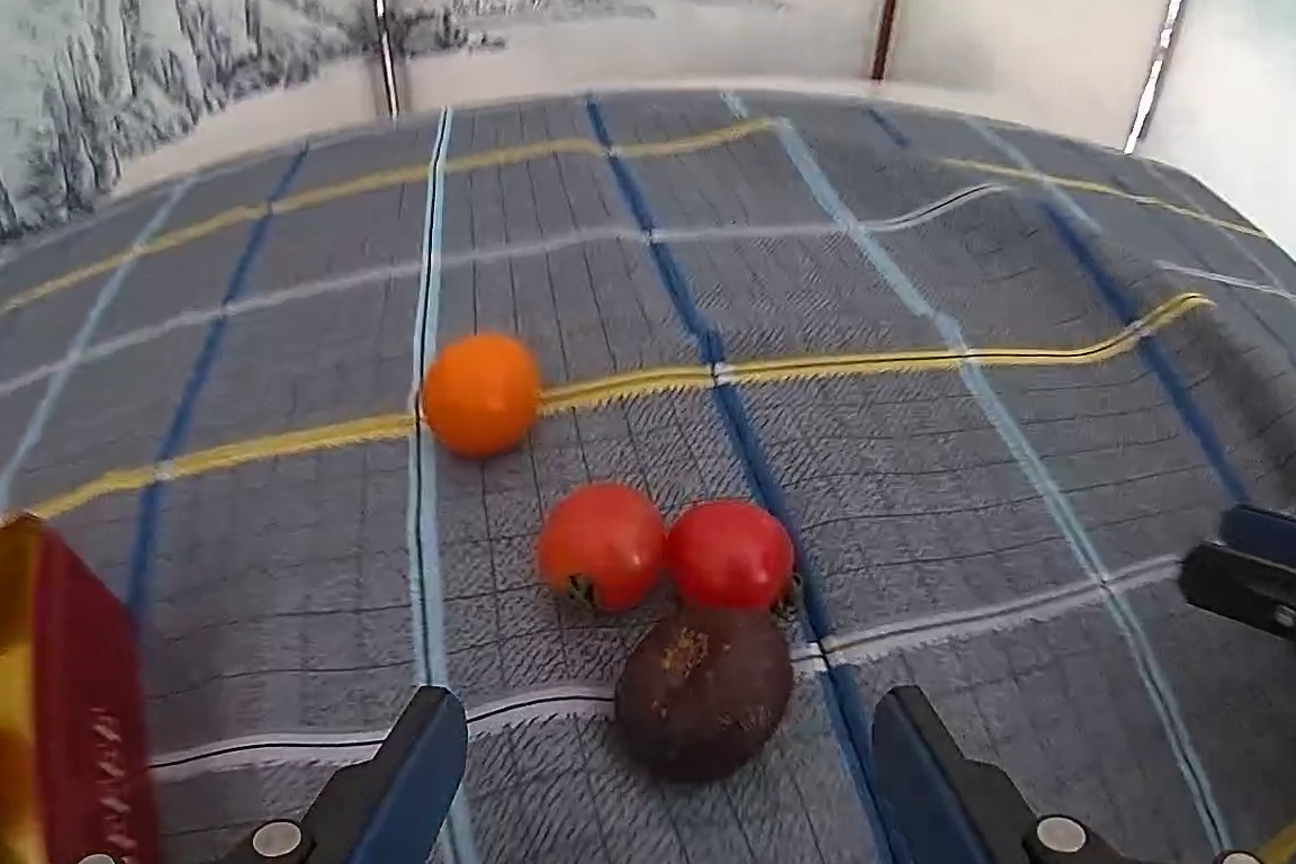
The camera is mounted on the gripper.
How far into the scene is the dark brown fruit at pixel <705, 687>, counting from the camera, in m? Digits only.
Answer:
0.141
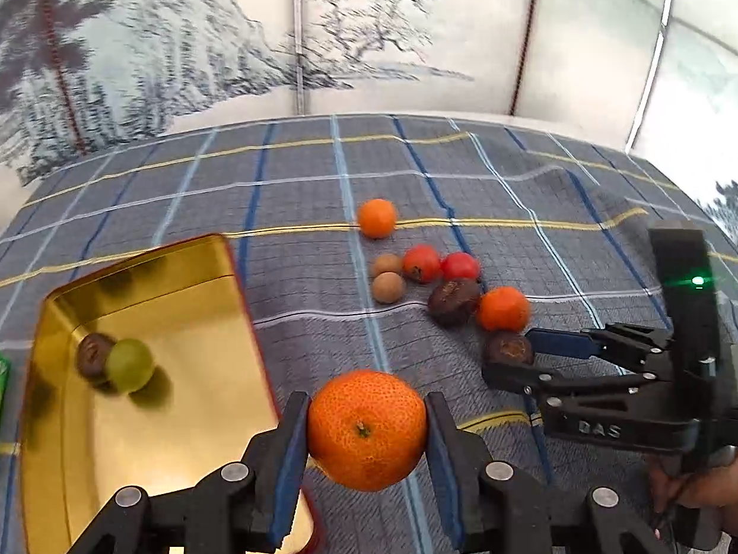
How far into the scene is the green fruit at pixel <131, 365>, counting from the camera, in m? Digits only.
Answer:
0.209
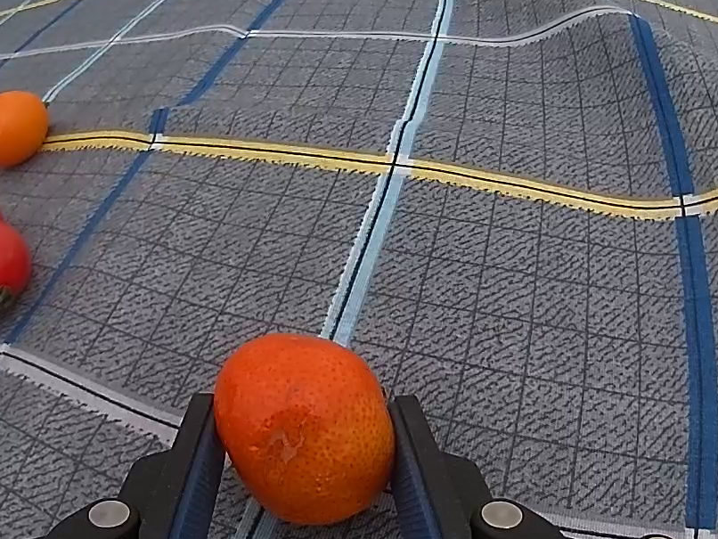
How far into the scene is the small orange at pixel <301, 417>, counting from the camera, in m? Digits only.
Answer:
0.095
